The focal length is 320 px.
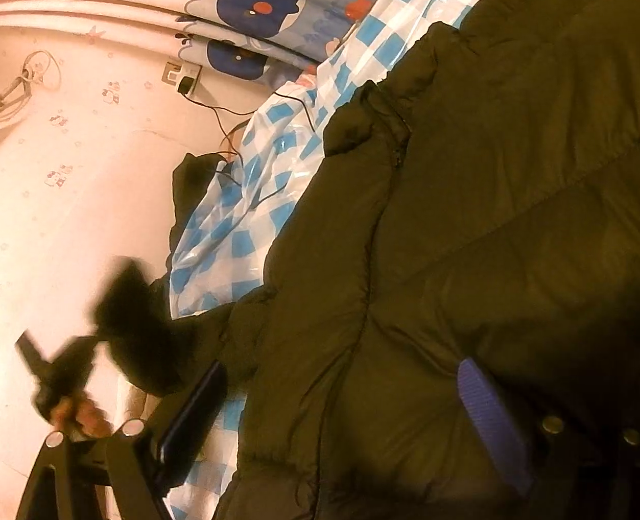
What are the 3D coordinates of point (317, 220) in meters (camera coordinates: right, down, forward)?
(-0.003, -0.048, 0.383)

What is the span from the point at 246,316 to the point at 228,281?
19.2 centimetres

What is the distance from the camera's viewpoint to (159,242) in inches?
37.54

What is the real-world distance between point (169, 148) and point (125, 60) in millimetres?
451

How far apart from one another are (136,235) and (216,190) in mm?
450

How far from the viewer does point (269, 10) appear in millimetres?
679

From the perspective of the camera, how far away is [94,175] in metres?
0.929

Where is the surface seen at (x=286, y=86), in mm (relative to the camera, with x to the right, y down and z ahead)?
(-97, -472, 759)

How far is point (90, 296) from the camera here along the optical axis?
0.755m

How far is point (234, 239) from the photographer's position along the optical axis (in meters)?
0.655

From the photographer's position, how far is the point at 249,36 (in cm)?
72.7

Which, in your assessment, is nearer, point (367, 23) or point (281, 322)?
point (281, 322)

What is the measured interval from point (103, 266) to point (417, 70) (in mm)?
969

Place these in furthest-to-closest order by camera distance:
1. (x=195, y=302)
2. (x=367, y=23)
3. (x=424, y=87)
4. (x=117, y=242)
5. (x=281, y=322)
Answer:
(x=117, y=242)
(x=195, y=302)
(x=367, y=23)
(x=281, y=322)
(x=424, y=87)

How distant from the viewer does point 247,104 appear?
103.8cm

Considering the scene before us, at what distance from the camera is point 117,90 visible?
38.83 inches

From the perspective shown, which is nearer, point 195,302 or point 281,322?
point 281,322

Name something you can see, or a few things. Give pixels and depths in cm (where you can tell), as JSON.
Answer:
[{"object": "dark olive puffer jacket", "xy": [521, 191]}, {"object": "sleeve", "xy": [138, 319]}, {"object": "black cable", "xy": [240, 115]}, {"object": "pale wall", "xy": [61, 191]}, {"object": "whale-patterned fabric", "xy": [260, 7]}, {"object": "blue-and-white checked sheet", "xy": [240, 191], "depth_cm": 70.2}]
